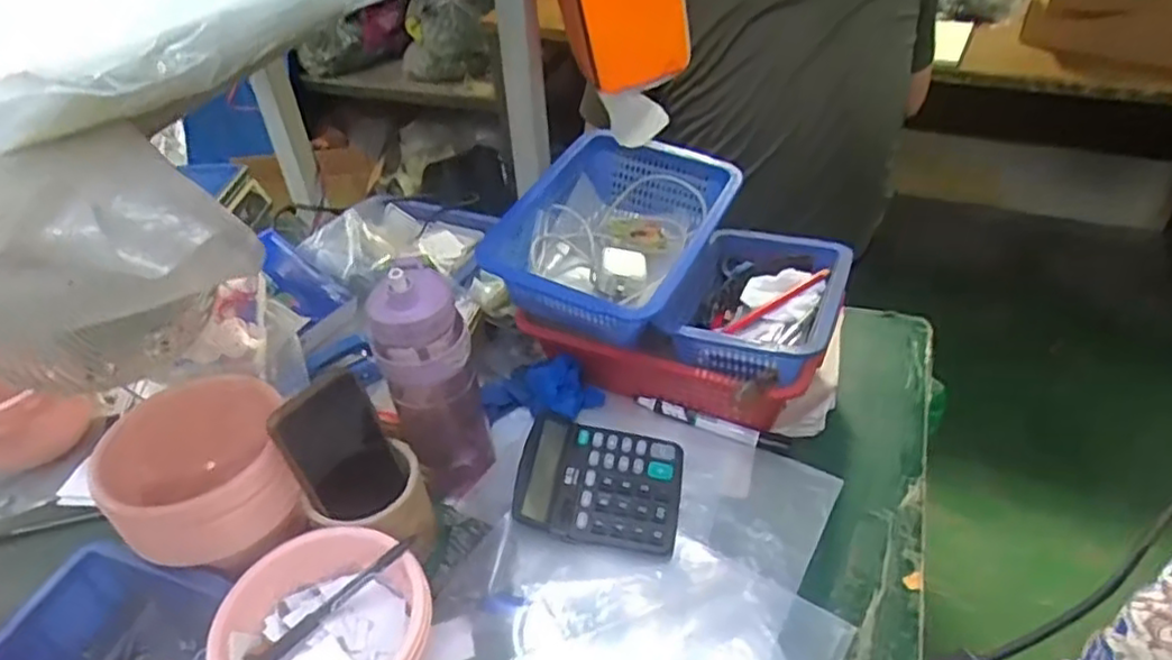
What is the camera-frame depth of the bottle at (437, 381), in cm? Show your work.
Edges: (392, 266), (472, 486)
Real span parallel to the image plane ≈ 21.2 cm
Apparent span = √((472 − 392)² + (486 − 266)²) = 234 px
Focal length ≈ 740 px
Distance = focal length × real span ÷ apparent span = 740 × 21.2 ÷ 234 = 67.0 cm
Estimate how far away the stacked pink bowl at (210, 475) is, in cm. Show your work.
Edges: (87, 481), (298, 482)
Real span parallel to the image plane ≈ 18.1 cm
Apparent span = √((298 − 87)² + (482 − 481)²) = 211 px
Distance = focal length × real span ÷ apparent span = 740 × 18.1 ÷ 211 = 63.5 cm
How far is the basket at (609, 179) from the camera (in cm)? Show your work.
Edges: (659, 142), (541, 318)
Real span parallel to the image plane ≈ 22.5 cm
Apparent span = √((659 − 541)² + (318 − 142)²) = 212 px
Distance = focal length × real span ÷ apparent span = 740 × 22.5 ÷ 212 = 78.5 cm
